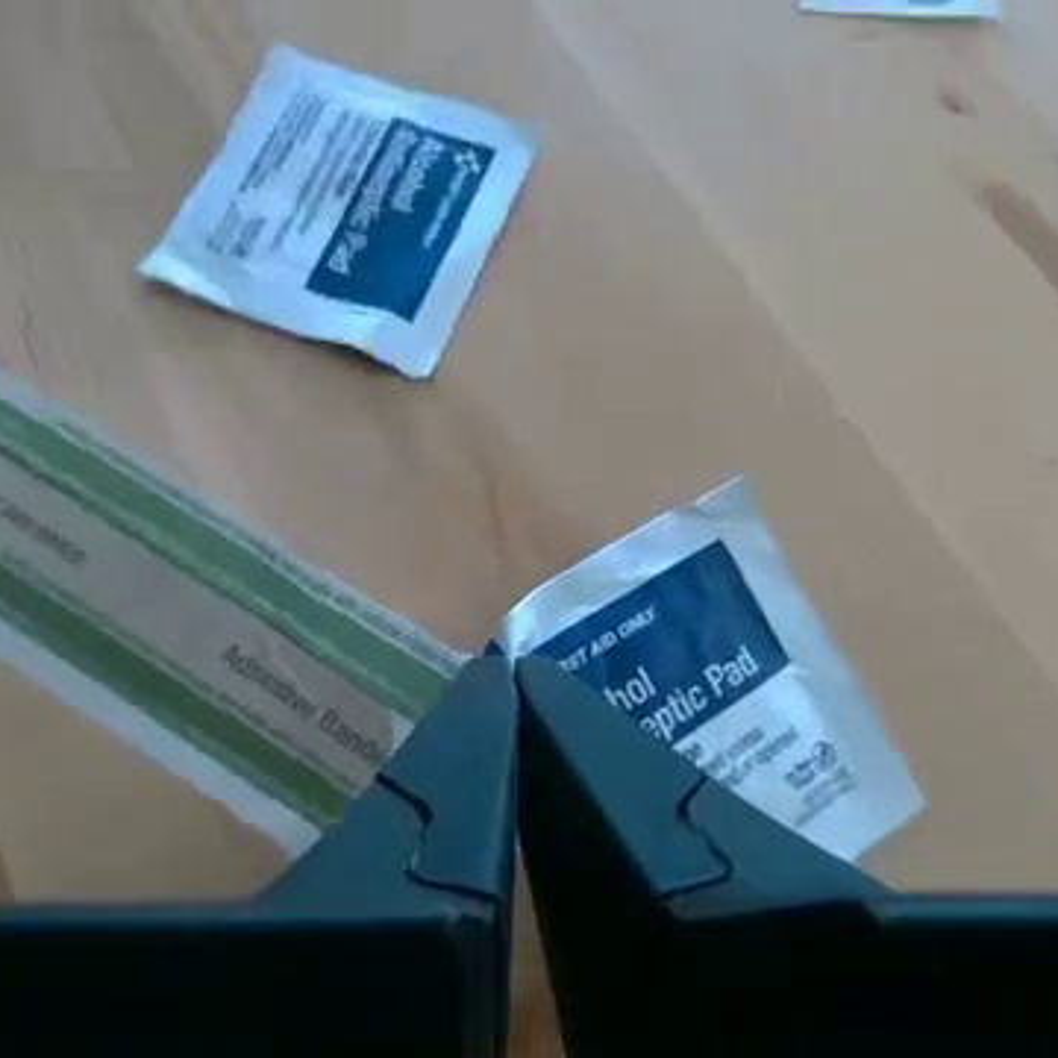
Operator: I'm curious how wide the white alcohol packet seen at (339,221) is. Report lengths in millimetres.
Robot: 50 mm
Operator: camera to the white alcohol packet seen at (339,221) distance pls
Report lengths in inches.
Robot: 6.2 in
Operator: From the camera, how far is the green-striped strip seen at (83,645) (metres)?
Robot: 0.132 m
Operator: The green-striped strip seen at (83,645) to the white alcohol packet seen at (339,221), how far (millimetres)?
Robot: 79 mm
